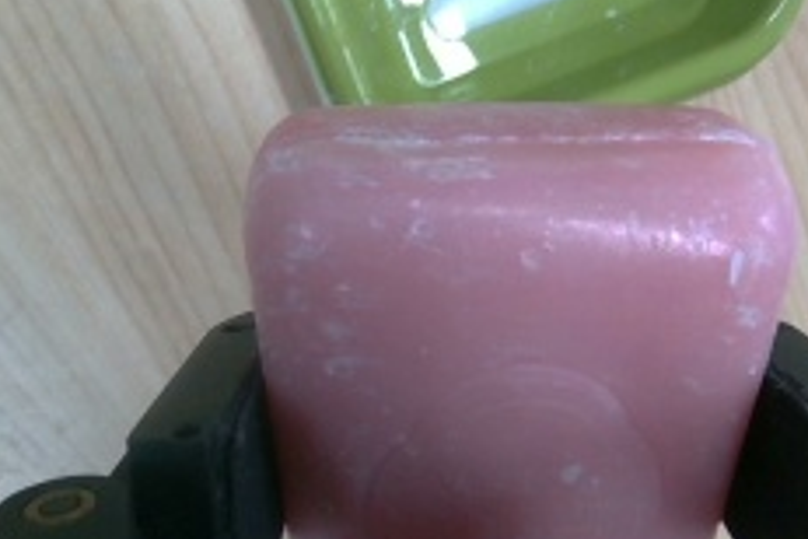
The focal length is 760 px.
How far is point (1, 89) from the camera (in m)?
0.15
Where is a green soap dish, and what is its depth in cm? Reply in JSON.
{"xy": [452, 8], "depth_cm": 15.0}
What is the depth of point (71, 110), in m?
0.15
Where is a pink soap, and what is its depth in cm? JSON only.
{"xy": [519, 260], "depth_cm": 6.5}
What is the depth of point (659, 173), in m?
0.06
